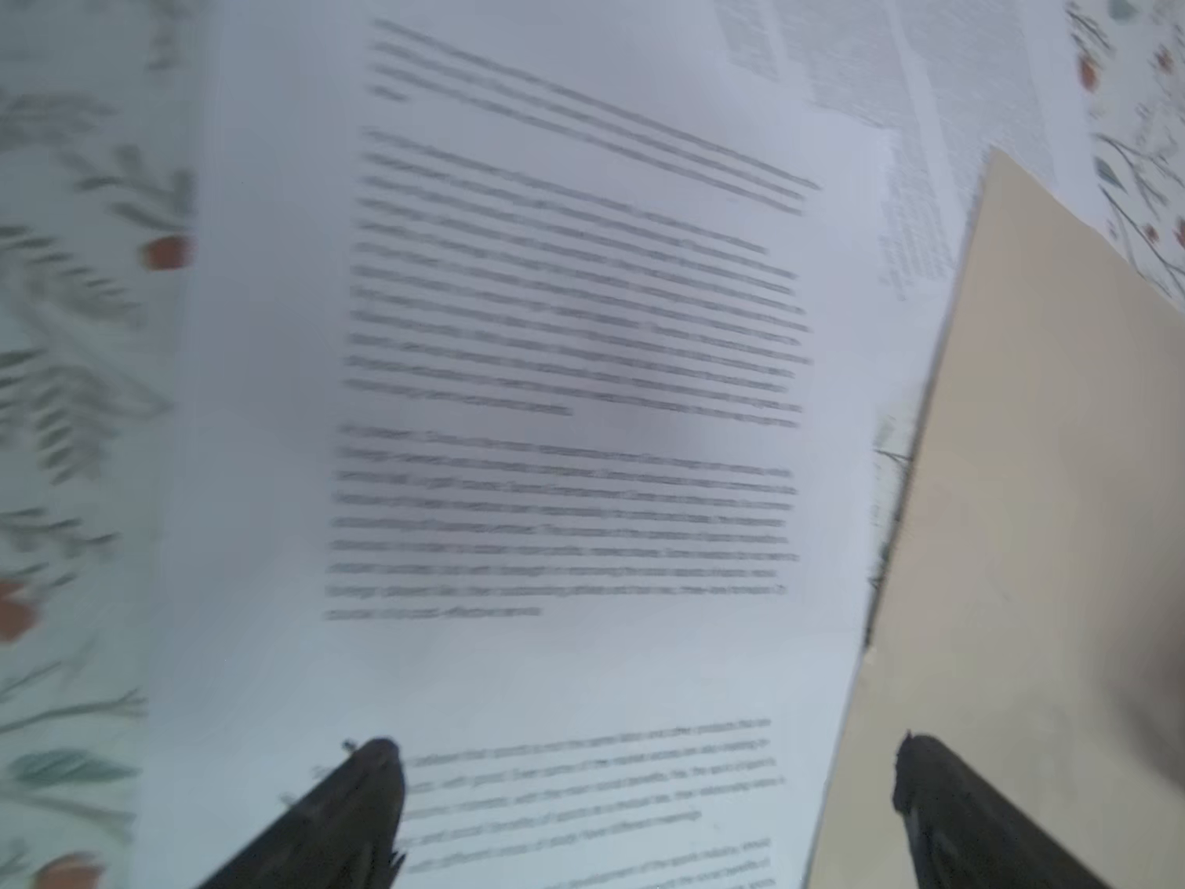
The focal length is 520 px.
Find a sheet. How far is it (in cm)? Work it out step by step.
Location: (515, 544)
Opposite edges: (176, 450), (866, 494)
Apparent size = sqrt((866 - 176)^2 + (494 - 450)^2) = 691 px
Real size: about 20.6 cm
Depth = focal length * real size / apparent size = 520 * 20.6 / 691 = 15.5 cm
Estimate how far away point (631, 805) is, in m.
0.163
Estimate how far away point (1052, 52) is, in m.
0.249
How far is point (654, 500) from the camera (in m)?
0.166
